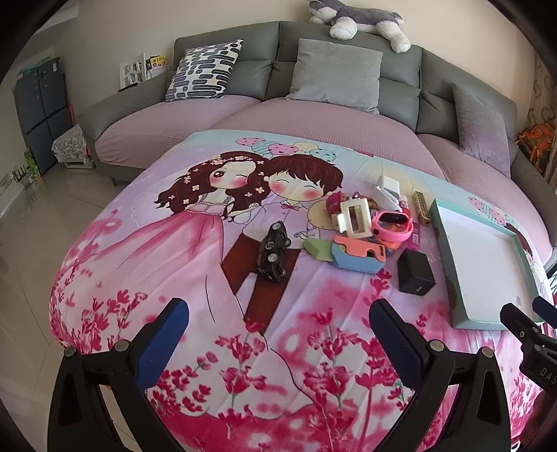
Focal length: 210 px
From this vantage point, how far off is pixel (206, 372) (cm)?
15.9 cm
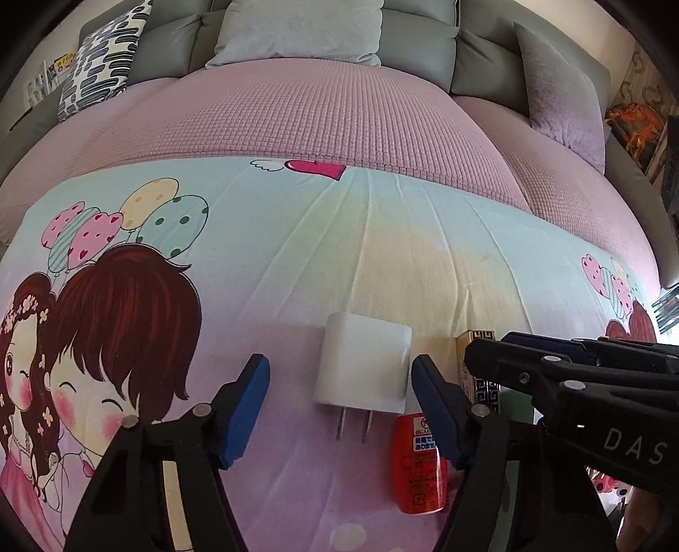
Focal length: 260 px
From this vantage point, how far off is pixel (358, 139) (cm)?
24.7 cm
